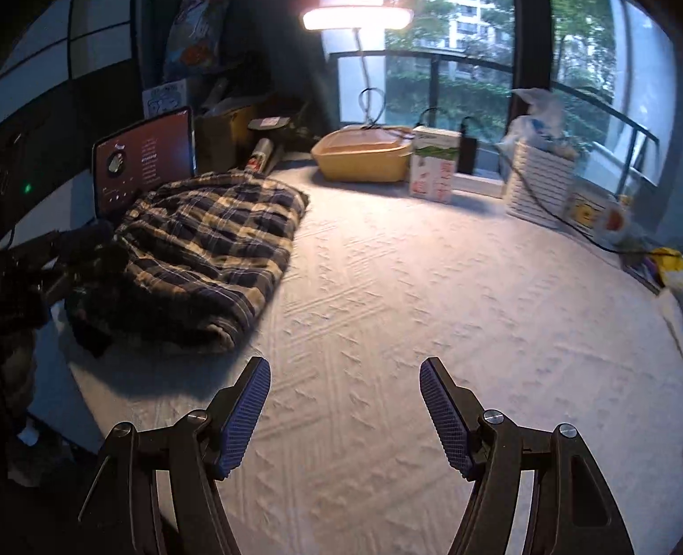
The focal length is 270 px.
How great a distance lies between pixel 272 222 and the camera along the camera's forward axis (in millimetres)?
282

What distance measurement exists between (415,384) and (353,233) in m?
0.19

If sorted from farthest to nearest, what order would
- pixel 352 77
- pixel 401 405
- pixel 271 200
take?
1. pixel 352 77
2. pixel 271 200
3. pixel 401 405

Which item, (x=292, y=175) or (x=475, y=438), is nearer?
(x=475, y=438)

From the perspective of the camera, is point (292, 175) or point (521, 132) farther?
point (292, 175)

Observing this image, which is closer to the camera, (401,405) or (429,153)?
(401,405)

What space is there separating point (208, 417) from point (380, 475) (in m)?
0.11

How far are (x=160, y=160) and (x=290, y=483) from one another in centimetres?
53.6

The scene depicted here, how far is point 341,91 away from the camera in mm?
487

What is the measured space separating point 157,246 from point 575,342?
1.360 feet

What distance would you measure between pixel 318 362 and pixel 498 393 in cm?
13.0

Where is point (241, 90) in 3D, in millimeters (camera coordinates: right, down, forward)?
(-214, -405, 461)

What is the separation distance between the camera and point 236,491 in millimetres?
115

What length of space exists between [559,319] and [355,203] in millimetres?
292

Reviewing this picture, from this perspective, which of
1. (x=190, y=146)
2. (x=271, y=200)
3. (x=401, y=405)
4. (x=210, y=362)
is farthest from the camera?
(x=190, y=146)

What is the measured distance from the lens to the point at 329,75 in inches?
16.33

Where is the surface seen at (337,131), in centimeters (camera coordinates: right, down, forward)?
(-0.9, -27.8, 46.9)

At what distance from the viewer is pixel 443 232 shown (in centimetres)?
30.8

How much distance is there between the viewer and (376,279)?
24.9cm

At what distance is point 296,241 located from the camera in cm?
30.4

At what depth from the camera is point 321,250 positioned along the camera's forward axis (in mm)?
286

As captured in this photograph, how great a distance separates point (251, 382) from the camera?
91mm

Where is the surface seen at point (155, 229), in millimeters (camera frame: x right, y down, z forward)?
(-200, -55, 242)
